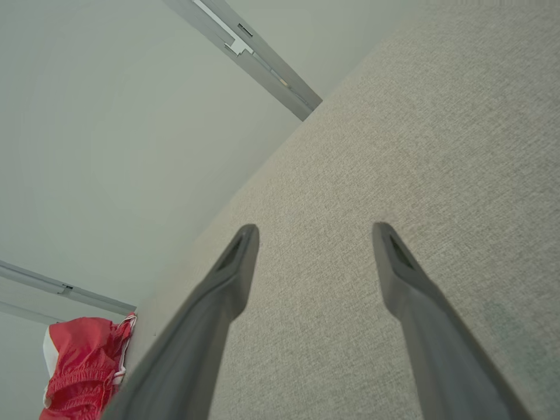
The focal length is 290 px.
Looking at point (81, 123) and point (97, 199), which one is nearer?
point (81, 123)

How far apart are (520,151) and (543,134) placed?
0.01 m

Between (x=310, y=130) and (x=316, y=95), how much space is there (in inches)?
14.63

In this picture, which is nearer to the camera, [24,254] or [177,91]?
[177,91]

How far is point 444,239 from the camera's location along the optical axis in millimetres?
160

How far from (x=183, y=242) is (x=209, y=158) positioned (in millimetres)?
320

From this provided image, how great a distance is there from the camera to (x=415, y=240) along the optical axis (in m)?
0.17

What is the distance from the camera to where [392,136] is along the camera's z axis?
9.26 inches

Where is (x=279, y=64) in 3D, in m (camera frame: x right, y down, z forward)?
(0.000, -0.334, 0.658)

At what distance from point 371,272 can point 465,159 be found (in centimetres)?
9.4

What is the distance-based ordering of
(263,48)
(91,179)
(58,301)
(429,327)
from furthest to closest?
(58,301) > (91,179) > (263,48) > (429,327)

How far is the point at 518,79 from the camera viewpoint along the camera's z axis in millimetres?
169

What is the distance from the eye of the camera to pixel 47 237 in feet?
3.01

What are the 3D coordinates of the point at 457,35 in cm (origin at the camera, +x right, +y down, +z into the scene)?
(15.7, -15.5, 23.8)

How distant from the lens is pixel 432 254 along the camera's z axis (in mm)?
161

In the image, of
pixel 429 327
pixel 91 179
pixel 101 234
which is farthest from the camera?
pixel 101 234

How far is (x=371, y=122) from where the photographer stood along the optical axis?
0.27 m

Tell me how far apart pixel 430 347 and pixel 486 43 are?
250 mm

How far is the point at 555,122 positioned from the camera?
0.459ft

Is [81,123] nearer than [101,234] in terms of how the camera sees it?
Yes

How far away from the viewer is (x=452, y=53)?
0.23 m

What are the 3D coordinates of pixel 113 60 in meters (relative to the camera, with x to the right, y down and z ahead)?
(-0.356, -0.320, 0.635)

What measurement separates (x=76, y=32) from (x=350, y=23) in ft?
1.87
